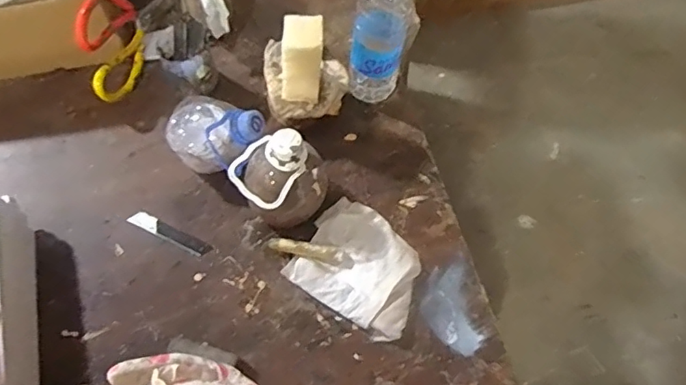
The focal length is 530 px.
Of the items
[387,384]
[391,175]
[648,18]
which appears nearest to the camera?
[387,384]

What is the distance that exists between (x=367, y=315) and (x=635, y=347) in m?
1.091

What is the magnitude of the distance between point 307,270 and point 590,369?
3.455 ft

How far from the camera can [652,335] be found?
136.7 cm

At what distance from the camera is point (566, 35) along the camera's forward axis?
166.1 centimetres

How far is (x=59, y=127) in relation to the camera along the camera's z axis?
0.660 m

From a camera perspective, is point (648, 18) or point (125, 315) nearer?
point (125, 315)

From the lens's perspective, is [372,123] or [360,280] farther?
[372,123]

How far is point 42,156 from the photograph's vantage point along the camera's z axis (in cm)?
62.7

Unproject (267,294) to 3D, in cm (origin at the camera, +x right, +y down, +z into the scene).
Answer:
(-8.3, 11.2, 58.6)

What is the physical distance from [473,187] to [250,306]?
3.560 ft

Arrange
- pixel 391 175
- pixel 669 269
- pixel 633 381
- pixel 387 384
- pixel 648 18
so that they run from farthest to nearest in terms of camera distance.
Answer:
pixel 648 18, pixel 669 269, pixel 633 381, pixel 391 175, pixel 387 384

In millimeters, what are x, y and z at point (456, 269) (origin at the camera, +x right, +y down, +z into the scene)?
(130, 88, 611)

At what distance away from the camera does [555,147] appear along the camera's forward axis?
1595mm

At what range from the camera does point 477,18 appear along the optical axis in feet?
5.417

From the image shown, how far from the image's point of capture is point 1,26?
1.910ft

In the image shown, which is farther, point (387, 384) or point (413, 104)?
point (413, 104)

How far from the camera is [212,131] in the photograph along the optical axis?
0.580m

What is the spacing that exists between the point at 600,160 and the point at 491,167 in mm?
319

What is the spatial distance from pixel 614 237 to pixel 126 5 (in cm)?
136.6

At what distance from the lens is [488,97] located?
1.646 m

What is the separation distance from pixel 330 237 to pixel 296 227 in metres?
0.042

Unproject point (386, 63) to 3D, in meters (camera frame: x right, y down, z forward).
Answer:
(0.052, -0.153, 0.635)
